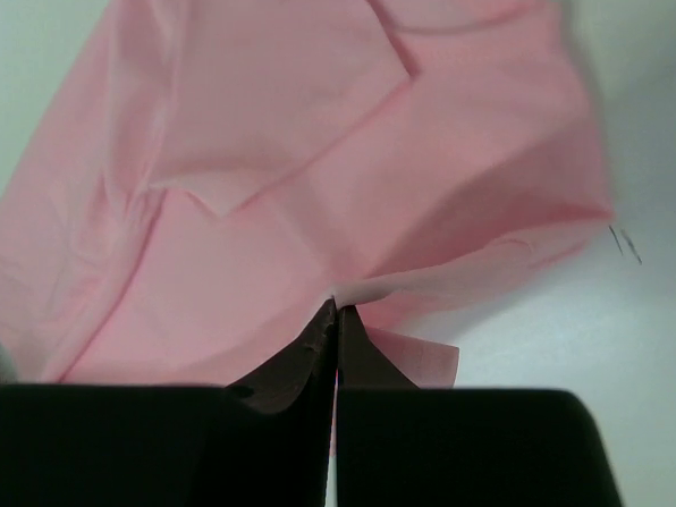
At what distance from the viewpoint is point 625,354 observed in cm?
19.3

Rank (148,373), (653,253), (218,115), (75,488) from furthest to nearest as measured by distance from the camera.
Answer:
(148,373) > (218,115) > (653,253) > (75,488)

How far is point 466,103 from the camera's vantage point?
7.43 inches

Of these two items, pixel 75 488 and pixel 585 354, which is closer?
pixel 75 488

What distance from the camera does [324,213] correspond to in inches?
9.58

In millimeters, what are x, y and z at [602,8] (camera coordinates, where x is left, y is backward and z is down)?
(-96, -155, -89)

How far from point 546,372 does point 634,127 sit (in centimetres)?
11.9

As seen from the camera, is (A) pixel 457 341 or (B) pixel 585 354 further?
(A) pixel 457 341

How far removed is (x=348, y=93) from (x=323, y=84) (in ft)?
0.05

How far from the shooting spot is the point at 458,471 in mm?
30

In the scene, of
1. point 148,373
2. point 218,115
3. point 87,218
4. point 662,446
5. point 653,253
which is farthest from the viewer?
point 148,373

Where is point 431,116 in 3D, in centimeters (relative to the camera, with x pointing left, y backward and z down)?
(-4.2, -19.8, -6.2)

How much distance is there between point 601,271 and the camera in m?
0.19

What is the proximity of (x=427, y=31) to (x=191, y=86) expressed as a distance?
0.461 ft

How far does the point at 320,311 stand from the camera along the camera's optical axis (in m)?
0.13

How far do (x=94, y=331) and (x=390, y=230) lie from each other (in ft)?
1.03

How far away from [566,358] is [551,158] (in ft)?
0.32

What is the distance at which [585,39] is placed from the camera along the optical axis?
0.527 ft

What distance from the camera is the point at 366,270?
24.3 centimetres

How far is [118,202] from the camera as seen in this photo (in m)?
0.32

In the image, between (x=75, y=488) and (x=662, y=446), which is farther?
(x=662, y=446)

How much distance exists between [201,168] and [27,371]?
39.5cm

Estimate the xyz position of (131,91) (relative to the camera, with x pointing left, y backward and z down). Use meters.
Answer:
(0.128, -0.278, -0.100)
